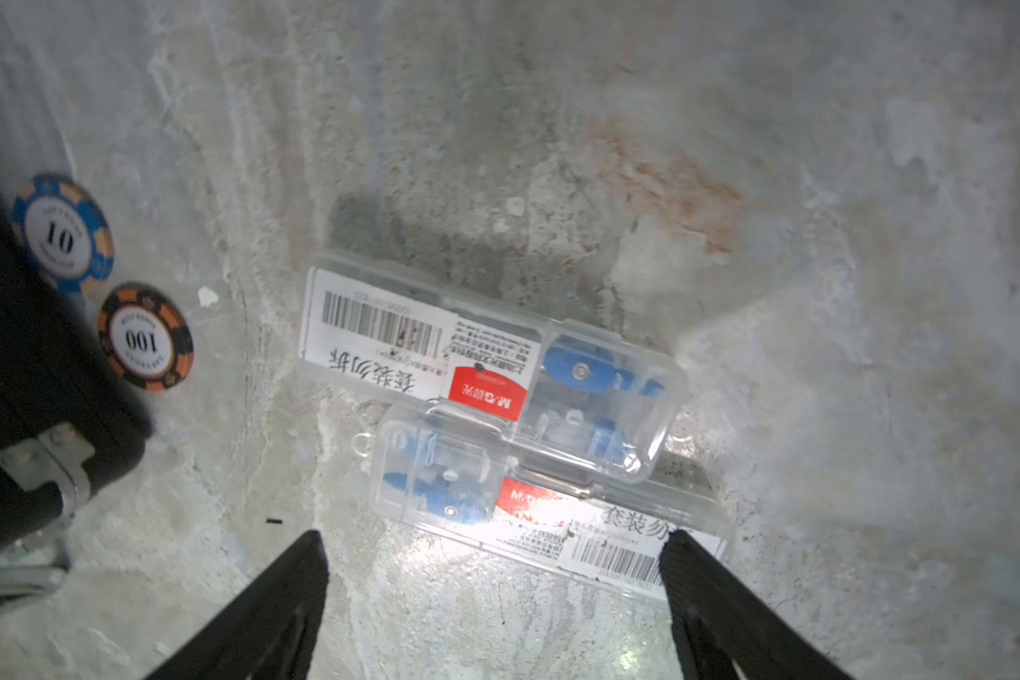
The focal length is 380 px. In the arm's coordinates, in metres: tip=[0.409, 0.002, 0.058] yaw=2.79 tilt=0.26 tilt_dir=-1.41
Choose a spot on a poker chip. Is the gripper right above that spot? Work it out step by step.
Poker chip: at (146, 343)
Spot straight below the gripper: (500, 468)
Error right in the image ≈ -0.145 m
Error up in the image ≈ 0.032 m
Image right, in the arm's axes = (cos(yaw), sin(yaw)) = (cos(2.79), sin(2.79)) = (-0.939, 0.344)
Image up, in the arm's axes = (-sin(yaw), cos(yaw)) = (-0.344, -0.939)
Move = error right × image right + error up × image up = -0.145 × (-0.939, 0.344) + 0.032 × (-0.344, -0.939) = (0.125, -0.080) m
New position = tip + move = (0.409, 0.002) + (0.125, -0.080) = (0.534, -0.078) m
Distance to move = √(0.125² + (-0.080)²) = 0.148 m
Lined up (within 0.02 m)? 0.148 ≥ 0.02, so no
